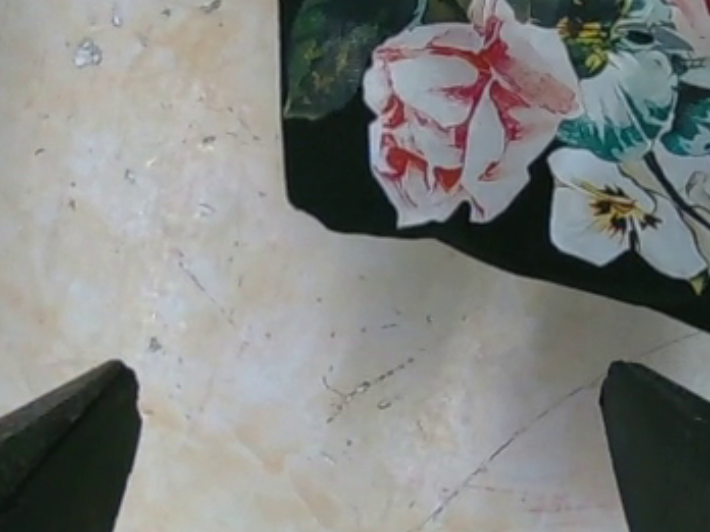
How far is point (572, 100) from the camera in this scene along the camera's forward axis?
0.183 metres

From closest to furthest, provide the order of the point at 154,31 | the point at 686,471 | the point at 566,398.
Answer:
the point at 686,471, the point at 566,398, the point at 154,31

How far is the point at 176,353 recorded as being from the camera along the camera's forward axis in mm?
245

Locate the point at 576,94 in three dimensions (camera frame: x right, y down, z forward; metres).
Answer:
(0.051, -0.040, 0.183)

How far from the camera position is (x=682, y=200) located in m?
0.174

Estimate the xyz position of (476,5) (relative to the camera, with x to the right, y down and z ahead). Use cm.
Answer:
(2.9, -6.2, 18.8)

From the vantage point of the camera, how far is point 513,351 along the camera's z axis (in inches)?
8.41

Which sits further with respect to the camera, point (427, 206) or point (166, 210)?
point (166, 210)

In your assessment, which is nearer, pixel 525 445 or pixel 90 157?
pixel 525 445

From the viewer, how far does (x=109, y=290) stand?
25.0 centimetres

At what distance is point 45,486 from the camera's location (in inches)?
4.30

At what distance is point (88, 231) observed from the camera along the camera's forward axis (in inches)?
9.84

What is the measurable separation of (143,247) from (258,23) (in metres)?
0.075

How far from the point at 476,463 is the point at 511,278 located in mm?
53

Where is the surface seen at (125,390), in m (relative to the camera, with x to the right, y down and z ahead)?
(-0.041, 0.022, 0.146)

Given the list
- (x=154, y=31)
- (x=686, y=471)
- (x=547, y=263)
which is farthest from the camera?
(x=154, y=31)

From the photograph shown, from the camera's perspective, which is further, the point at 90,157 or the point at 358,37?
the point at 90,157

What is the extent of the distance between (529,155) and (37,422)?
12.1 cm

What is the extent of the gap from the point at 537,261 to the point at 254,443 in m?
0.105

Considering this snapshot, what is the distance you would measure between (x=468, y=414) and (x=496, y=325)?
26 millimetres

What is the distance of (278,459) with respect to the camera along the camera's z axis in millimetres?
238

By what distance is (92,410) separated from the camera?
12.7 centimetres

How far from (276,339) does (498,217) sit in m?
0.081
